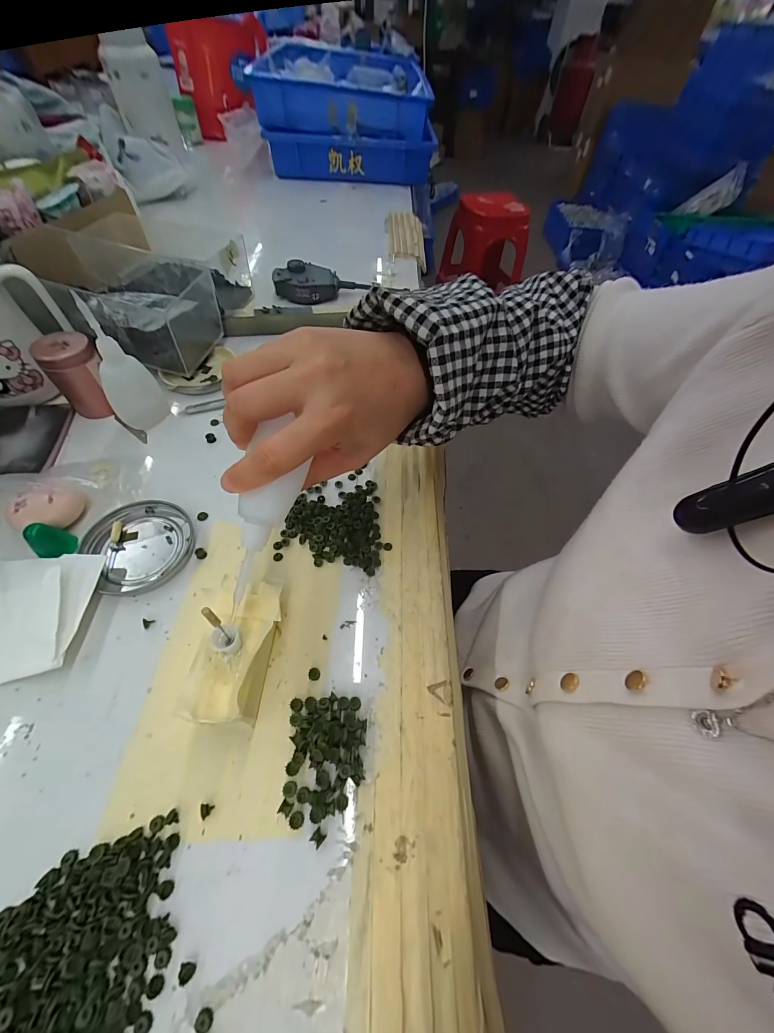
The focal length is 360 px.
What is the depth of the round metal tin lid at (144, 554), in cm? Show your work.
Edge pixels: (79, 547), (194, 547)
Physical size ~ 9.0 cm
Apparent size = 194 - 79 = 115 px
Depth = focal length * physical size / apparent size = 360 * 9.0 / 115 = 28.2 cm
